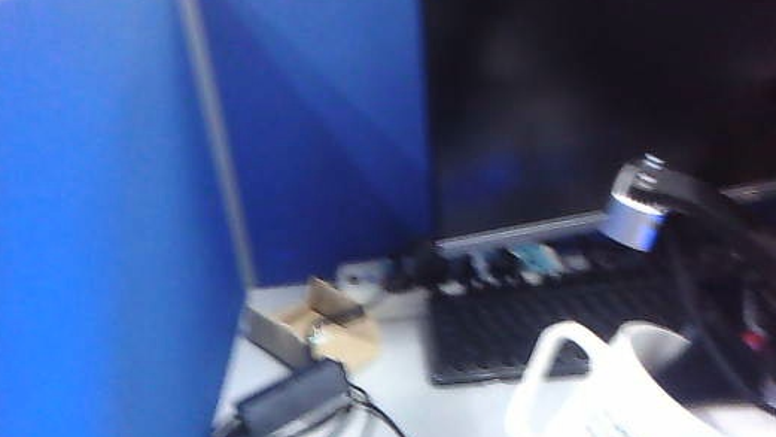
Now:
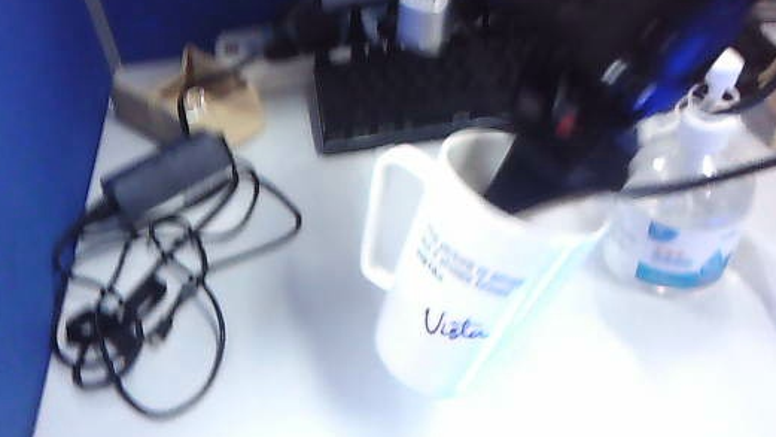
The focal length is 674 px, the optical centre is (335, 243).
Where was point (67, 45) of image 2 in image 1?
[215, 277]
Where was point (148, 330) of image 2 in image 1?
out of view
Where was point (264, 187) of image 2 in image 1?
[377, 414]
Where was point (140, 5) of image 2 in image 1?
[276, 239]
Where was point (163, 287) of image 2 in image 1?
out of view
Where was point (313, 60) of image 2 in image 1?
[429, 295]
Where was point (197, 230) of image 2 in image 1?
out of view
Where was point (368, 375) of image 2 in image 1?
out of view
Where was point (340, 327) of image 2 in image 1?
out of view
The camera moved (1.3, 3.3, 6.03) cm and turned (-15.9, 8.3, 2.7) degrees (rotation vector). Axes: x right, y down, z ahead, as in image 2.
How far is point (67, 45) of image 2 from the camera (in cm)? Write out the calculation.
Same point in image 1: (215, 277)
Lens distortion: small
Without the rotation = (215, 277) rotated by (15.9, -8.3, -2.7) degrees = (103, 93)
Parallax in y = 93 - 45 = 48 px
Pixels from centre = 93 - 243 = -150 px
Depth = (focal length × move down - pixels from centre × move ahead) / parallax = (674 × 3.3 - (-150) × 6.03) / 48 = (2224.2 - (-904.5)) / 48 = 3128.7 / 48 = 65.2 cm
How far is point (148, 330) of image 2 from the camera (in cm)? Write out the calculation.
Same point in image 1: out of view, so can't triangulate
Depth by eye ≈ 51.7 cm
